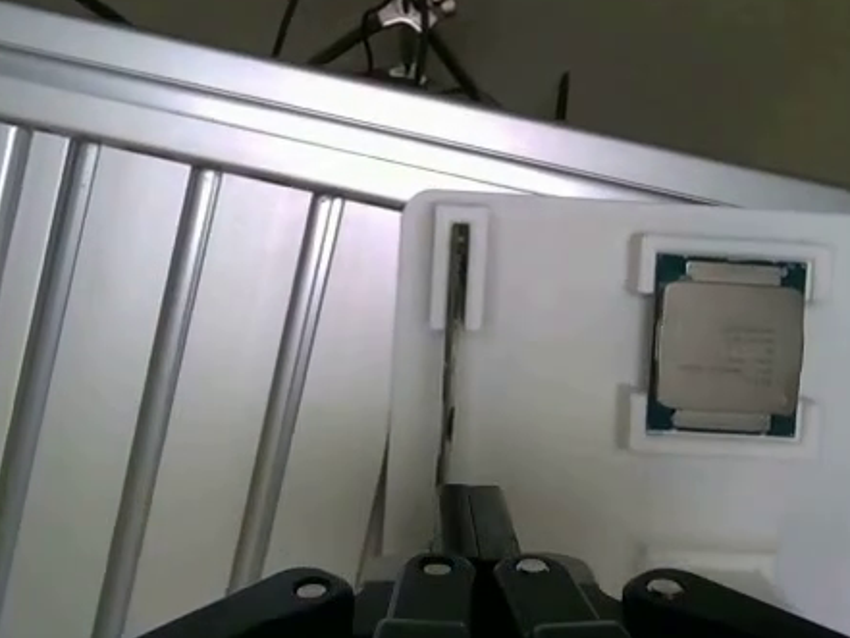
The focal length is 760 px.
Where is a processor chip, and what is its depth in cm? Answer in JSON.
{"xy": [729, 315], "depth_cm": 22.1}
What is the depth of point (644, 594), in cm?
10.1
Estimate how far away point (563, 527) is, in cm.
23.3
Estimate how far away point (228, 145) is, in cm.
23.9
